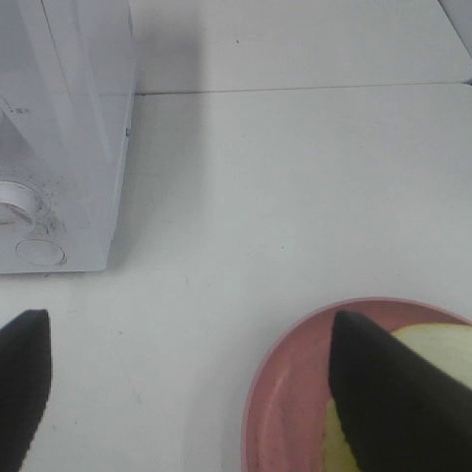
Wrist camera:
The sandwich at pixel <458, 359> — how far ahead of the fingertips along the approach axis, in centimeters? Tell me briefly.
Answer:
That'd be 14.8 centimeters.
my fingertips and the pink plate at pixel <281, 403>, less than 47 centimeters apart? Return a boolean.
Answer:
true
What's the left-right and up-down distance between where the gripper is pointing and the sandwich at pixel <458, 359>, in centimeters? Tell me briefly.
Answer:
Shift 16.6 centimeters to the right and 11.7 centimeters down.
